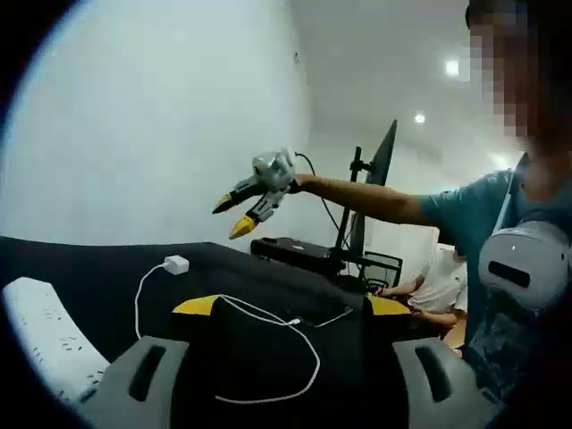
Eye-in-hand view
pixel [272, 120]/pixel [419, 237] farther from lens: pixel [419, 237]
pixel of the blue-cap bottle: not visible
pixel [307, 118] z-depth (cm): 212
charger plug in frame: true
